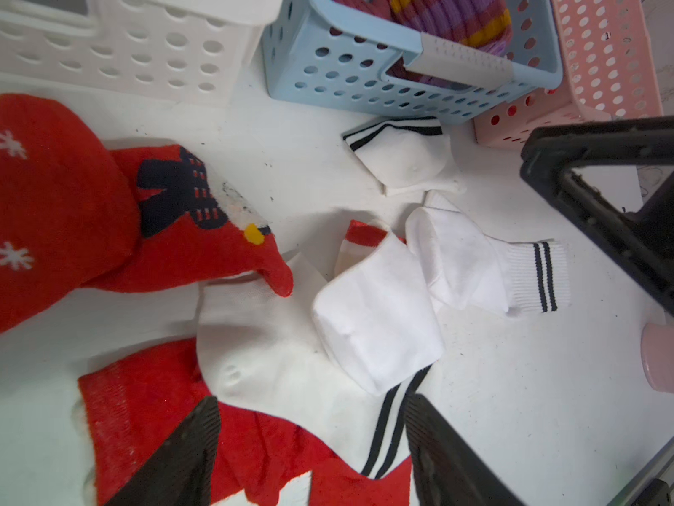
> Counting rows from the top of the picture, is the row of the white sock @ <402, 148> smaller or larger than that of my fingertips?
Smaller
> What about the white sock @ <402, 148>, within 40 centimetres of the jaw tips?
Yes
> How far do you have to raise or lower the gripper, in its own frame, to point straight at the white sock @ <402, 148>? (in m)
Up 0.057 metres
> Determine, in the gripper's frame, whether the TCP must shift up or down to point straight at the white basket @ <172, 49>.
Up
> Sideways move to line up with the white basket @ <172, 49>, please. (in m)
Left 0.063 metres
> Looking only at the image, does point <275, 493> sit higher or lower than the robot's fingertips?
Lower
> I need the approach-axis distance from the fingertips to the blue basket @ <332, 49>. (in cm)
11.4 centimetres
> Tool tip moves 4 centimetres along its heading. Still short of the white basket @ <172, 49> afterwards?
Yes
